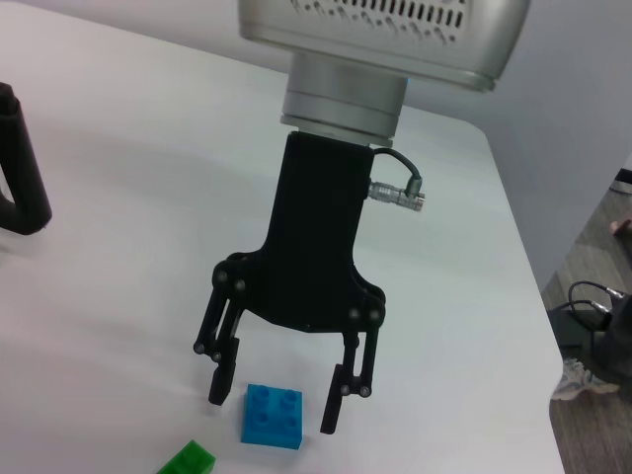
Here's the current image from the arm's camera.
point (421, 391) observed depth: 14.8 inches
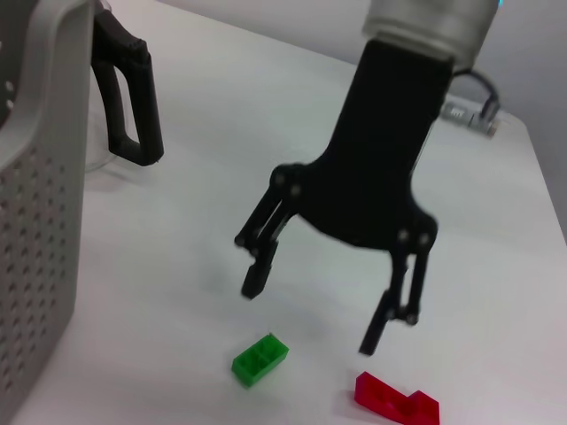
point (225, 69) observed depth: 24.4 inches
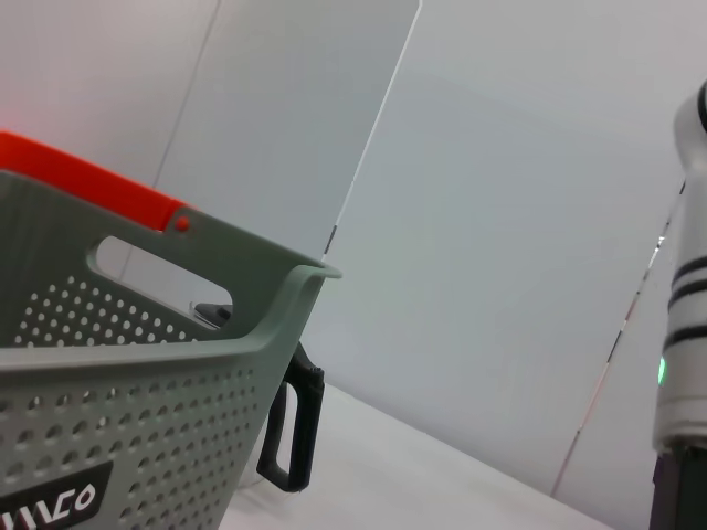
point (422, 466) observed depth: 28.3 inches
